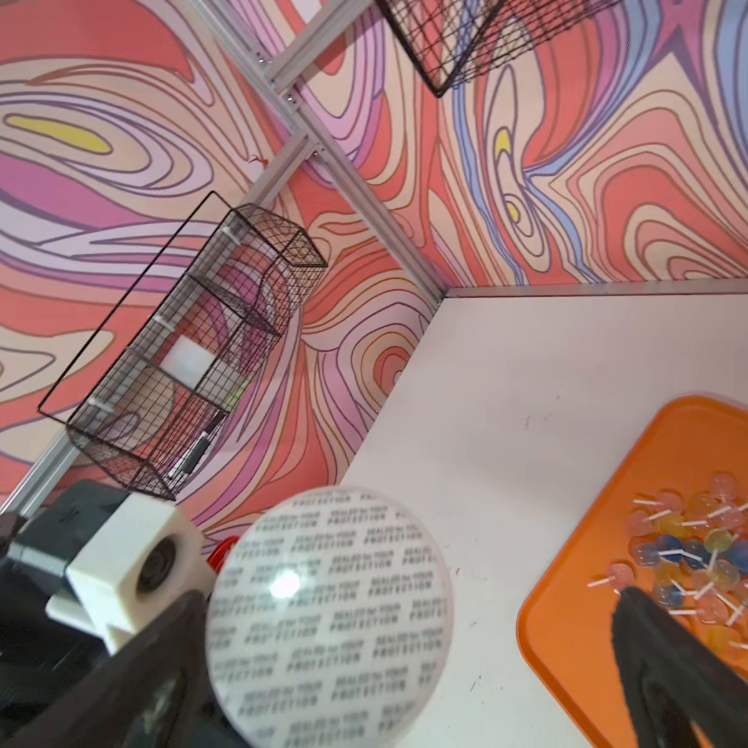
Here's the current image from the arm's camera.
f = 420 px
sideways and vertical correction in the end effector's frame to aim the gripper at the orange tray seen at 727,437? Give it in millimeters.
Move the gripper 305 millimeters right and 148 millimeters down.

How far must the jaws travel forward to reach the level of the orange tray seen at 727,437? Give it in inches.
Roughly 11.1 inches ahead of the tips.

